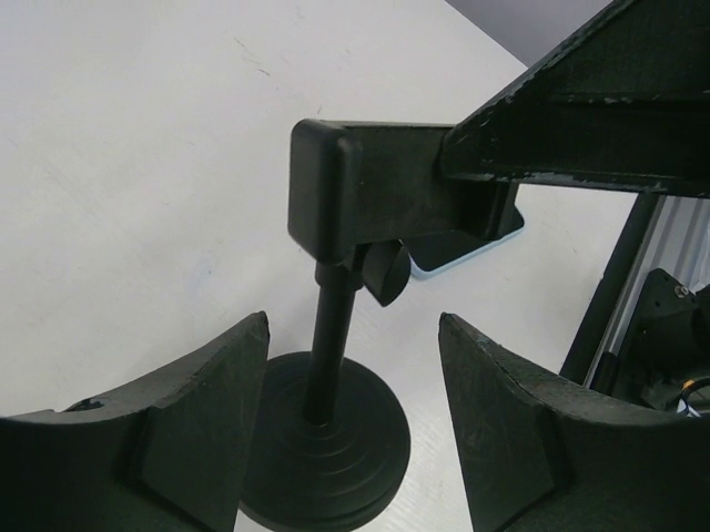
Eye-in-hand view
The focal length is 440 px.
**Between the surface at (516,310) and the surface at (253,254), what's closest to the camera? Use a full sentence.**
Out of the surface at (516,310) and the surface at (253,254), closest to the camera is the surface at (253,254).

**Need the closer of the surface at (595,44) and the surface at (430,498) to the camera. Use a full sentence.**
Of the surface at (595,44) and the surface at (430,498), the lower depth value goes to the surface at (595,44).

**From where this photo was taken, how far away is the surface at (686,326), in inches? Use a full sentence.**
The estimated depth of the surface at (686,326) from the camera is 15.6 inches.

